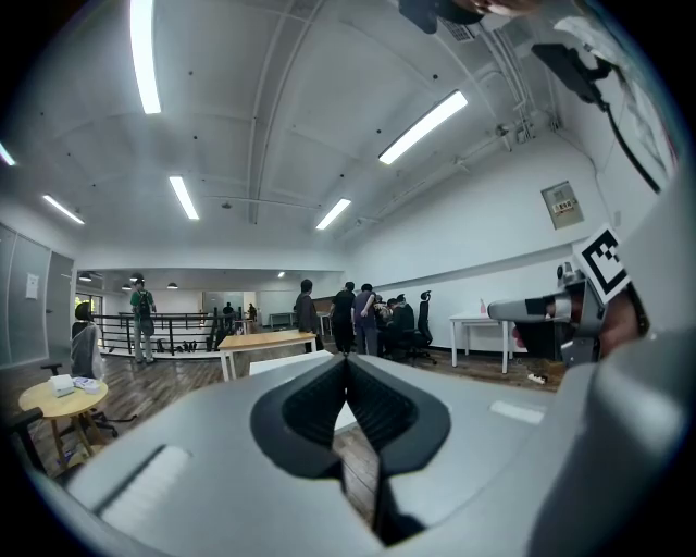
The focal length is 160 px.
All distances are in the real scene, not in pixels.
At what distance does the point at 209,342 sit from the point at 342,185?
18.875 ft

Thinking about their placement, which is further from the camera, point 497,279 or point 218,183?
point 218,183

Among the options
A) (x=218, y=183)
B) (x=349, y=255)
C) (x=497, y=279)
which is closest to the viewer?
(x=497, y=279)

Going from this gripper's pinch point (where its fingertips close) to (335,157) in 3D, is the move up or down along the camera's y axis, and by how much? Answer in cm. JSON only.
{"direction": "up", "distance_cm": 182.0}

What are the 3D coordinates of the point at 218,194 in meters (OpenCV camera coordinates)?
(-2.388, -1.559, 2.465)

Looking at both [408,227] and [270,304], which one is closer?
[408,227]

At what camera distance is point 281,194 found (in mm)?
2781

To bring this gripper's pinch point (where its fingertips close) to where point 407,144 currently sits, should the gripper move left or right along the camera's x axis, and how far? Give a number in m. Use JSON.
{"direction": "right", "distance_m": 0.665}

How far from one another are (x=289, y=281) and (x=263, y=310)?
3.995ft

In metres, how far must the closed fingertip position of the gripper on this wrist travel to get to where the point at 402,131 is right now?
2.599

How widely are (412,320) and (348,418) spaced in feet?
7.267

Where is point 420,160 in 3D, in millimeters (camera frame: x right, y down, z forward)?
(1179, -1801, 2102)

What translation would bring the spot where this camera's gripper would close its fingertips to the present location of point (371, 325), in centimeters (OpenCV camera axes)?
(39.9, 69.1, 227.6)

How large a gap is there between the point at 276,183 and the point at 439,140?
2.643m

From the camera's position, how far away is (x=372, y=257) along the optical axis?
377.1 cm

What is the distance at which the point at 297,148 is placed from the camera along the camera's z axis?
1.902 m

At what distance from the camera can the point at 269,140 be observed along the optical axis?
5.535ft

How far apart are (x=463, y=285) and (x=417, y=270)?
86.0cm

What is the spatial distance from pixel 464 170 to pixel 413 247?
1.528 metres

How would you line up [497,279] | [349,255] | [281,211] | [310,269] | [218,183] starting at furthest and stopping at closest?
[349,255]
[310,269]
[281,211]
[218,183]
[497,279]

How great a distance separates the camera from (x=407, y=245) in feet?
9.797

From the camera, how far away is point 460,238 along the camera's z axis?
2.159m

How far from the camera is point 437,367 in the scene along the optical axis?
1.957m

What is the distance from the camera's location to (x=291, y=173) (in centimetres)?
235.1

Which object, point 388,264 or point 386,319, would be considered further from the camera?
point 388,264

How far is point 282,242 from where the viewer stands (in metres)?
3.741

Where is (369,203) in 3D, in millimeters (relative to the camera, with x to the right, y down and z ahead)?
(517, -1503, 3216)
